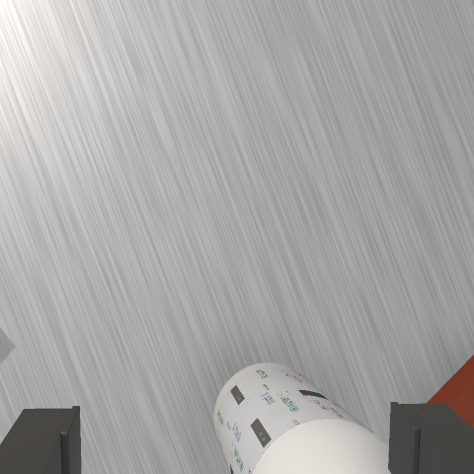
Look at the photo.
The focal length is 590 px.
**Question:** What's the horizontal offset of the spot at x=95, y=424 from the tool tip in this view?
**Answer:** left: 0.067 m

**Question:** To center the spot at x=455, y=215 on the gripper's axis, what sideways and vertical motion is required?
**Answer:** right: 0.159 m; up: 0.037 m

**Question:** fingers to the spot at x=222, y=429 how far
**Answer:** 0.177 m

